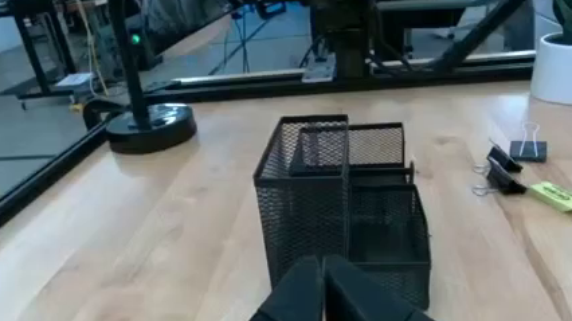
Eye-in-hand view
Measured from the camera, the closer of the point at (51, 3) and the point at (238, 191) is the point at (238, 191).
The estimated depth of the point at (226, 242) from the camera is 37.6 cm.
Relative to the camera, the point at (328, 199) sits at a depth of 26.2 cm.
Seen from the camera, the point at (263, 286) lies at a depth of 31.8 cm.
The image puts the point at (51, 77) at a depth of 417.5 cm.
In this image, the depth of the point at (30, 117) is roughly 382.2 cm.
